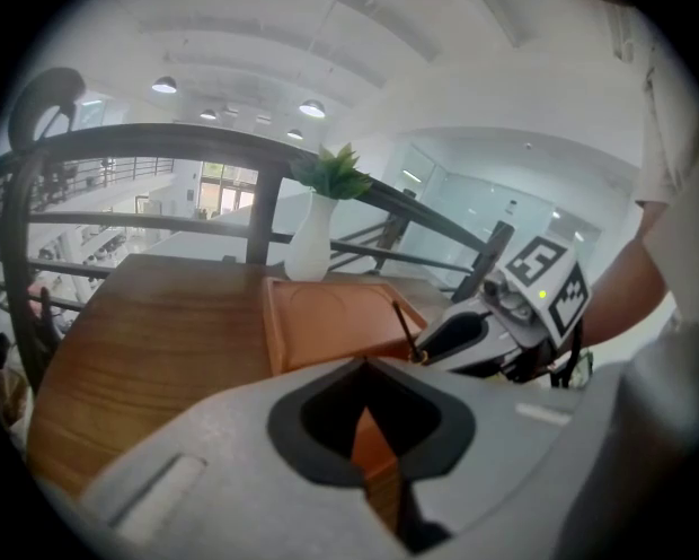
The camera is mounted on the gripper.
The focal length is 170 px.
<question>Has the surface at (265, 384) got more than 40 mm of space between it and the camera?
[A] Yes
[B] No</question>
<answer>A</answer>
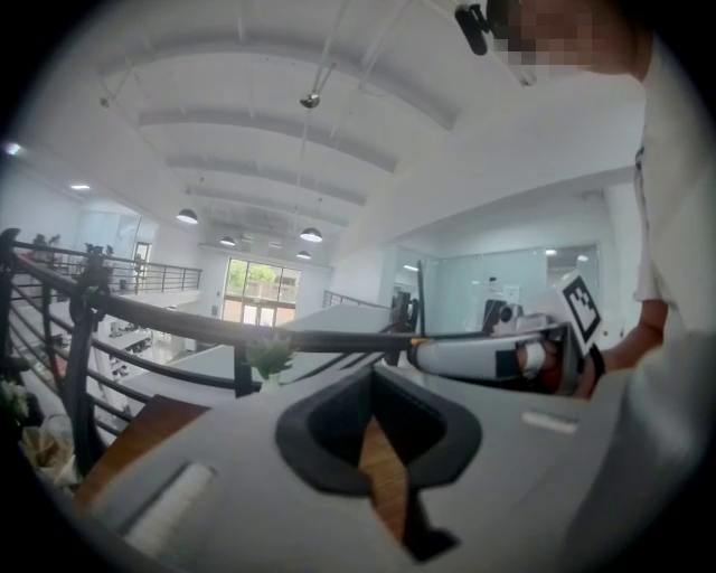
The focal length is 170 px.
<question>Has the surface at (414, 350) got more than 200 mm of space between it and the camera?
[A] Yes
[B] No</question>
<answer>B</answer>
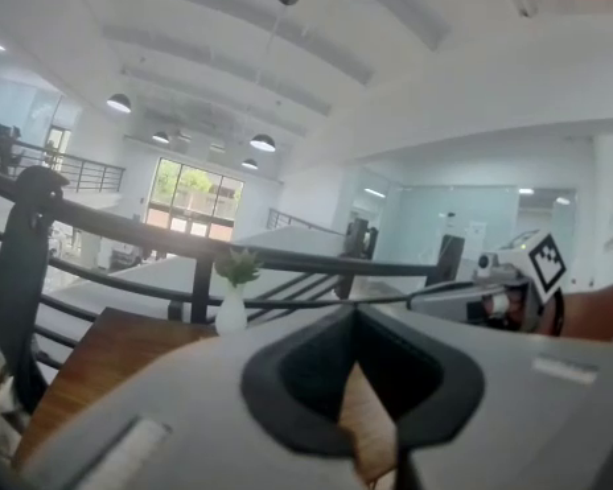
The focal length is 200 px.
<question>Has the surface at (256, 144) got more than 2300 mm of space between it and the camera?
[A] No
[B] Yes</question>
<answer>B</answer>
